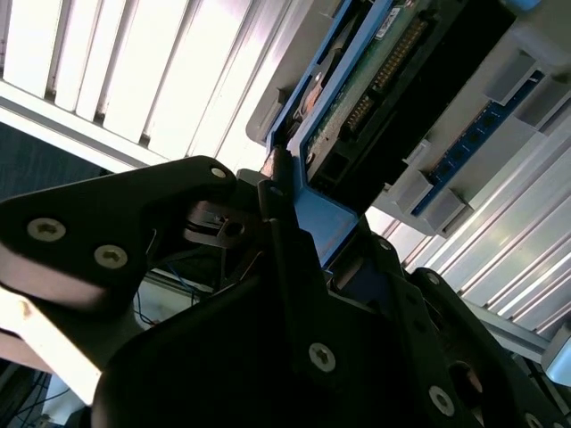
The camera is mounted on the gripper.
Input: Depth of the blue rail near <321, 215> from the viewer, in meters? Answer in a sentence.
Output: In this image, the depth of the blue rail near <321, 215> is roughly 0.127m.
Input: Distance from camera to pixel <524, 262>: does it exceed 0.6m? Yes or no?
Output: no
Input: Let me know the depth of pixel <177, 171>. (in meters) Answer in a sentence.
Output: The distance between the lens and pixel <177, 171> is 0.100m.
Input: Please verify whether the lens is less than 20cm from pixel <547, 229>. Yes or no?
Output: no
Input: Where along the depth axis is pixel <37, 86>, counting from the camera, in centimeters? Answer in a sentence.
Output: Seen from the camera, pixel <37, 86> lies at a depth of 27.9cm.
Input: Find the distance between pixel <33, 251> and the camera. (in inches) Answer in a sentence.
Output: The camera is separated from pixel <33, 251> by 2.4in.
